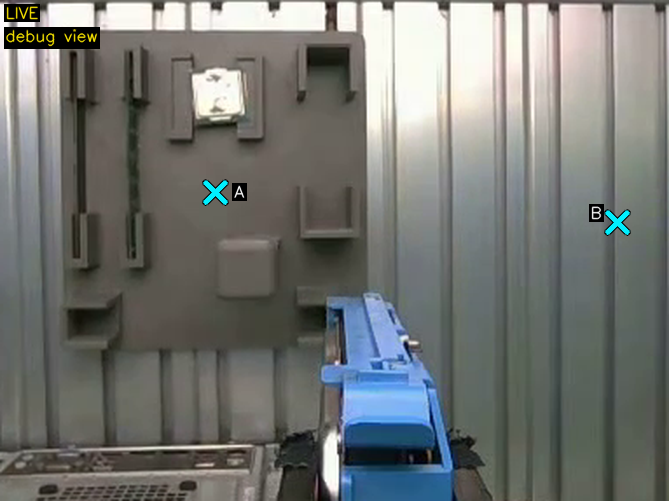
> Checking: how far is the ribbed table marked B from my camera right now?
49.4 centimeters
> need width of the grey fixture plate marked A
20.2 centimeters
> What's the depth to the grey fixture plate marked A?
46.8 centimeters
